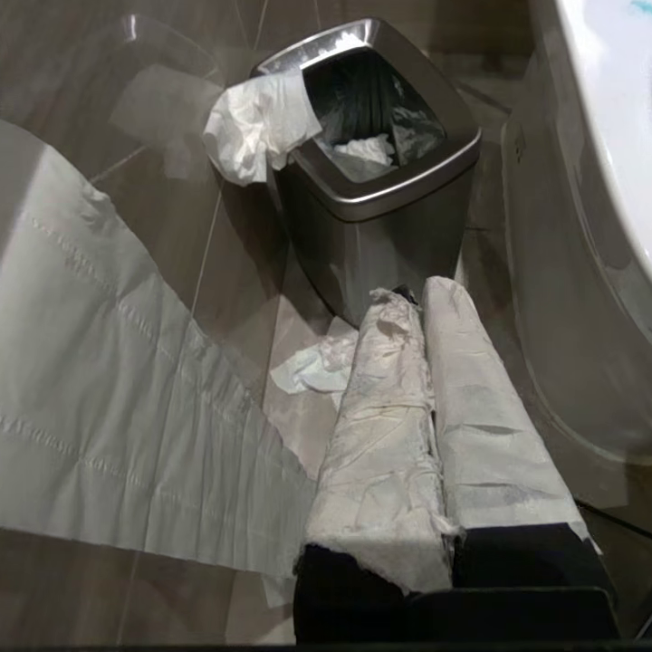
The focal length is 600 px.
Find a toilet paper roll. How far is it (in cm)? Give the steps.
Pixel: (17, 397)
Opposite edges: (24, 530), (81, 175)
Size in the image = √((81 - 24)² + (530 - 175)²) = 360 px
Actual size ≈ 10.5 cm
Distance = focal length · actual size / size in the image = 600 · 10.5 / 360 = 17.5 cm
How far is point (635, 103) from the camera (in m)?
0.43
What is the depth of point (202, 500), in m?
0.30
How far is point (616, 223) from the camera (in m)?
0.40
